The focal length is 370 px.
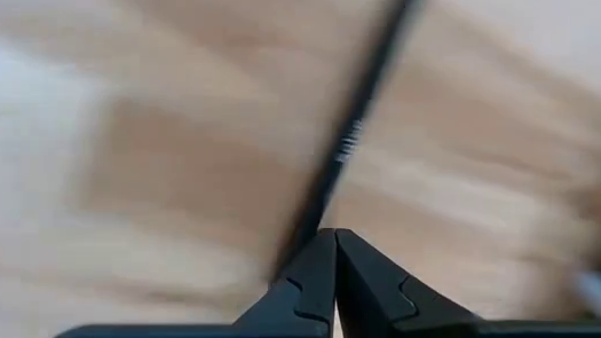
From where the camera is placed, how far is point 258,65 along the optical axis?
8.6 centimetres

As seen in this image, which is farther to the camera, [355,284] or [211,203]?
[211,203]

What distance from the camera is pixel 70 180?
87 mm

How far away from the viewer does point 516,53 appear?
99mm

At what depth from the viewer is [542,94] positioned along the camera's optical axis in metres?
0.11

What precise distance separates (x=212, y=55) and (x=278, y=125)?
0.02 metres

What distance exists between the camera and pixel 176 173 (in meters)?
0.09

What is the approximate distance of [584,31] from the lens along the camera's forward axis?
3.95 inches

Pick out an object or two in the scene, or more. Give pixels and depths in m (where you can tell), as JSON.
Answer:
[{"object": "blurred brush", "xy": [358, 116], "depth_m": 0.096}, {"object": "paintbrush", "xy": [294, 246]}]

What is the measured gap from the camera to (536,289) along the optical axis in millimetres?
143

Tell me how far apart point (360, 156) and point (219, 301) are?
0.199 ft

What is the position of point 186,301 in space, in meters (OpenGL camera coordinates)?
(-0.034, -0.039, -0.109)

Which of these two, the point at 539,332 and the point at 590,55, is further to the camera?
the point at 590,55

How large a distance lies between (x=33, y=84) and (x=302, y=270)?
0.07m

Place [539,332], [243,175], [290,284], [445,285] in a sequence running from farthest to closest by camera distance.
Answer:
1. [445,285]
2. [243,175]
3. [290,284]
4. [539,332]

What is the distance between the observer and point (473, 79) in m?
0.10

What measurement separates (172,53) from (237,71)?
0.047ft

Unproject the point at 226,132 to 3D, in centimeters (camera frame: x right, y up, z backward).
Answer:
(-1.8, 0.9, -9.0)
